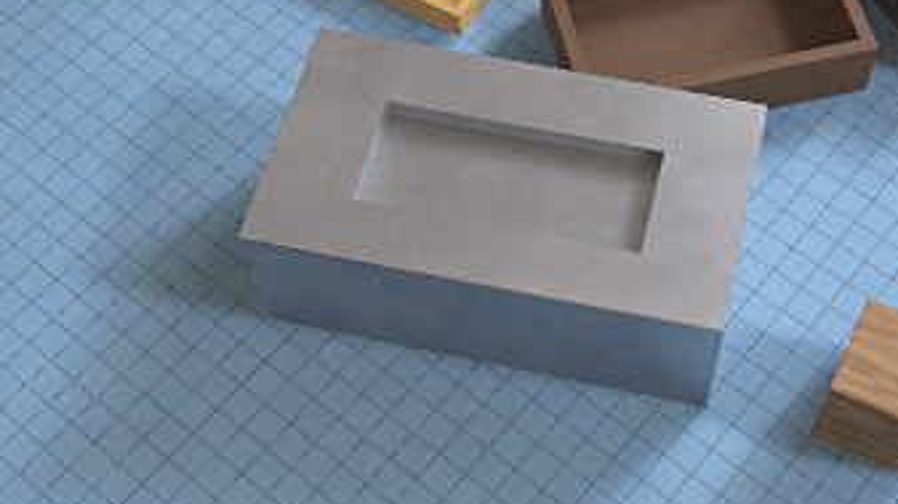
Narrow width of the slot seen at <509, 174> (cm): 4
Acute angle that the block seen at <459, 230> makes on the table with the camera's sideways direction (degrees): 15
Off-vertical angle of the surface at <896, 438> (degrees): 0
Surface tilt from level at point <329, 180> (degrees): 0
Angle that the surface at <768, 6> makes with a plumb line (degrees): 90
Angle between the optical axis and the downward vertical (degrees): 32
